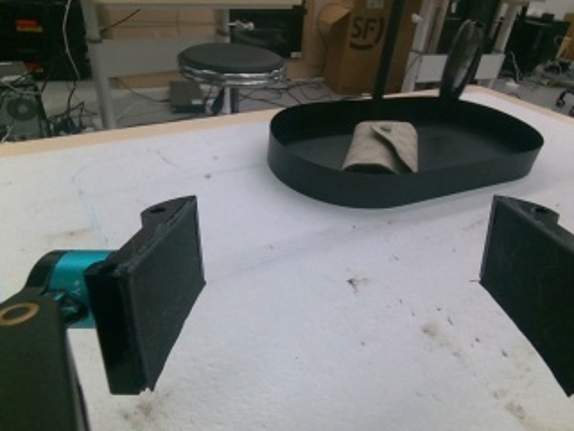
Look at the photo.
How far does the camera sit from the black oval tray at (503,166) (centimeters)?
Somewhere near 33.9 cm.
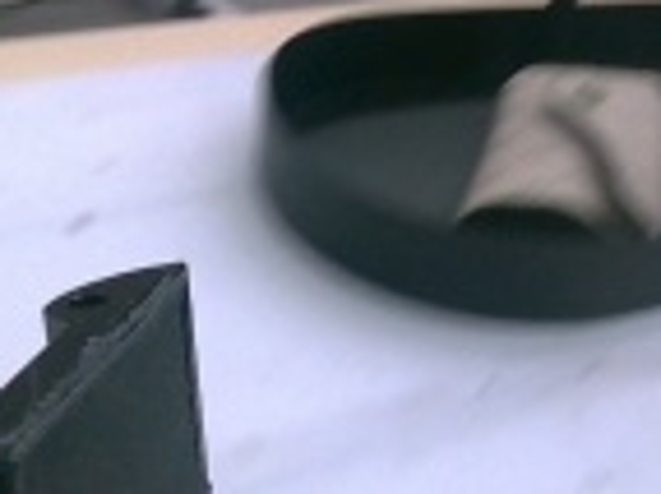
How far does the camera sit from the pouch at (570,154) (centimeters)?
Somewhere near 30.3 cm.
